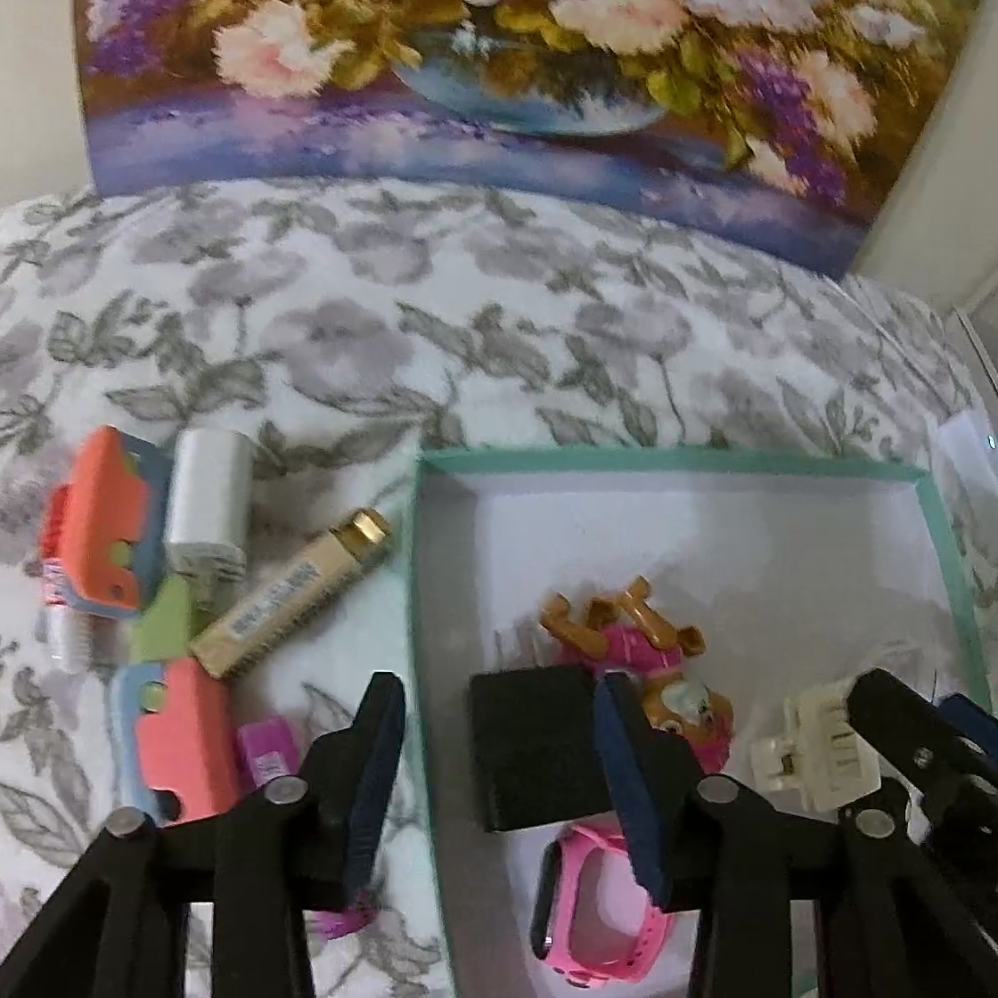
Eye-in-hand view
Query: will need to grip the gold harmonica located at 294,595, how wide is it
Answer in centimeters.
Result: Maybe 2.0cm.
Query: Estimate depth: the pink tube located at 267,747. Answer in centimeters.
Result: Maybe 16.5cm.
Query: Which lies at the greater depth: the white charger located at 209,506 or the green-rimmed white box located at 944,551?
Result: The green-rimmed white box.
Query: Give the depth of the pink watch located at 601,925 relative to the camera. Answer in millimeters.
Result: About 166mm from the camera.
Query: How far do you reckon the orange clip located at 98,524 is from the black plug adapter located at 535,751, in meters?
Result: Roughly 0.172m in a straight line.
